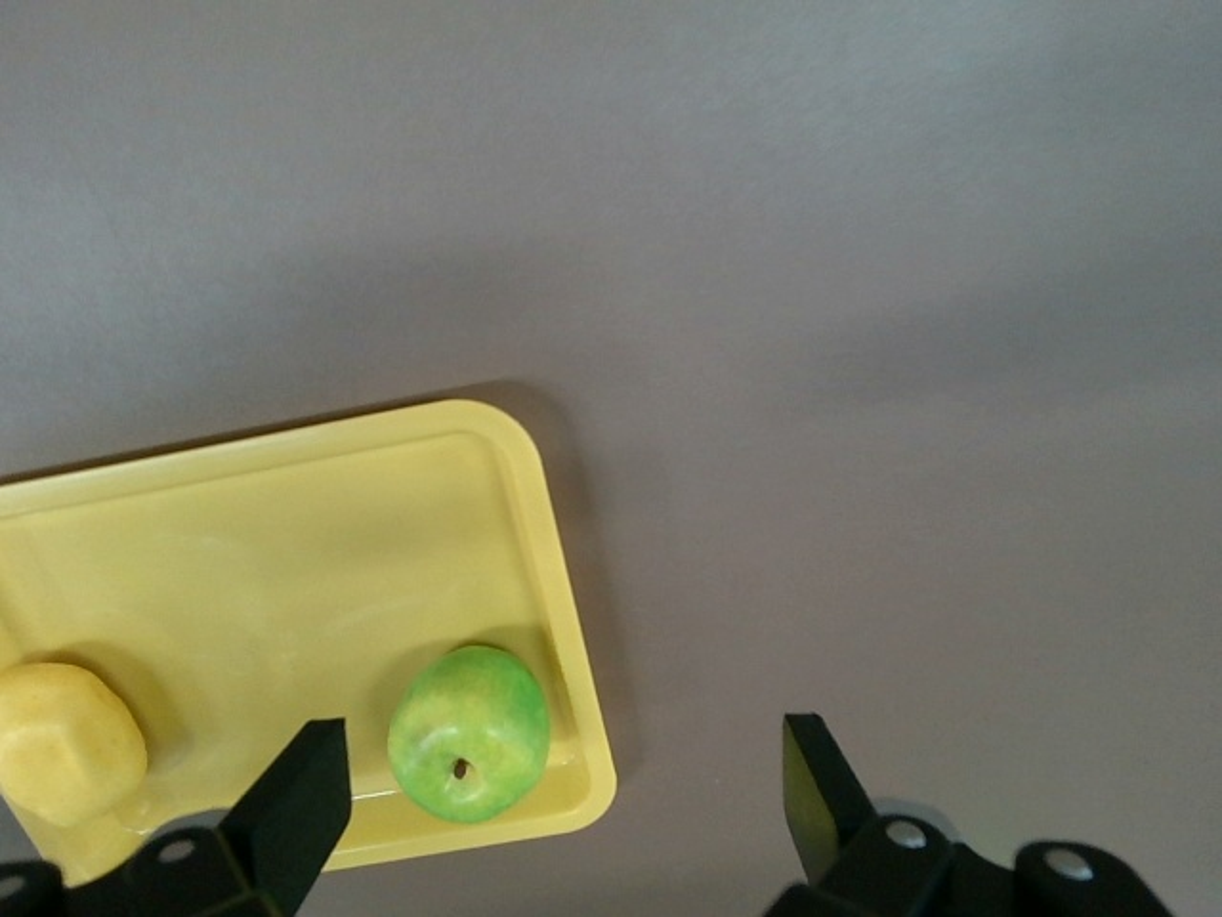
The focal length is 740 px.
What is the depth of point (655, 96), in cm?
31.3
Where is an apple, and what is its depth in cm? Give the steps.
Location: (468, 740)
Endpoints: (410, 796), (532, 675)
Size in pixels = √((532 - 410)² + (796 - 675)²) = 172 px
Physical size ≈ 8.0 cm
Distance from the camera = focal length · physical size / size in pixels = 740 · 8.0 / 172 = 34.4 cm
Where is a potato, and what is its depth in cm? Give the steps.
Location: (73, 755)
Endpoints: (73, 665), (73, 824)
Size in pixels = 824 - 665 = 159 px
Physical size ≈ 8.2 cm
Distance from the camera = focal length · physical size / size in pixels = 740 · 8.2 / 159 = 38.2 cm
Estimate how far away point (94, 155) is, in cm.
31.6
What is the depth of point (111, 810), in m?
0.440
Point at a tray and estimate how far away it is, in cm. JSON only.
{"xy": [256, 587], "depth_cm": 39.0}
